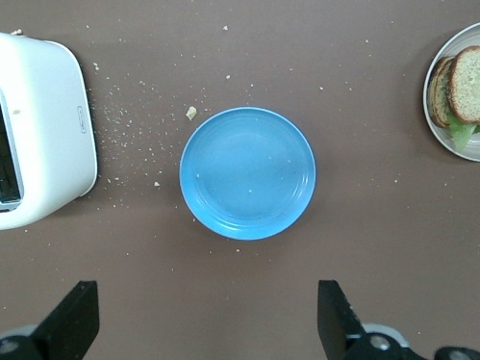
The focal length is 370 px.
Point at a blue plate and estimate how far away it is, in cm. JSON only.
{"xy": [247, 163], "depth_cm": 55.7}
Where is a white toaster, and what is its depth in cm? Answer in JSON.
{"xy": [9, 142], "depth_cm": 39.8}
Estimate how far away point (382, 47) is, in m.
0.53
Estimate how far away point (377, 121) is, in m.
0.55
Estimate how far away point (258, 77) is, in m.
0.54
